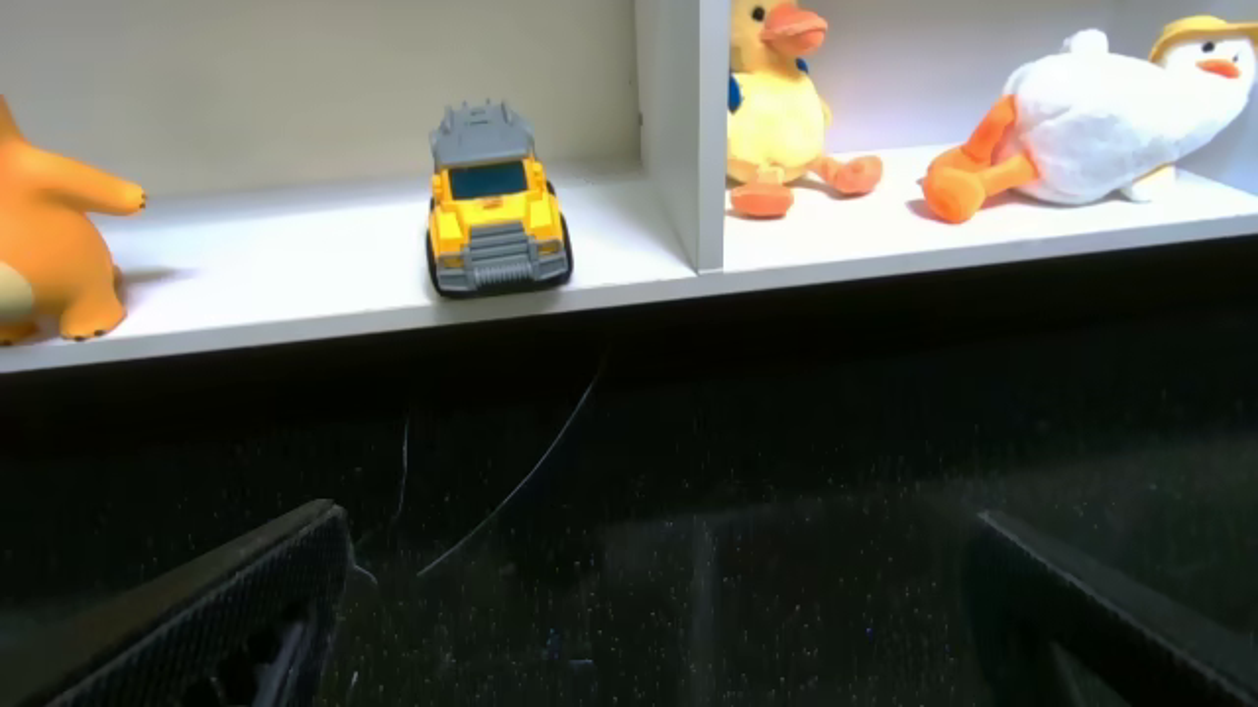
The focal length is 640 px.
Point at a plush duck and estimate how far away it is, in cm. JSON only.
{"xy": [1103, 114], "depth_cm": 30.1}
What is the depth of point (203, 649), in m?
0.068
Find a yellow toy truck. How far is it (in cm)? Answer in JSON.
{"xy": [500, 248], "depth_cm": 26.7}
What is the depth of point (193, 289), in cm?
31.8
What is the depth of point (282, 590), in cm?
8.1
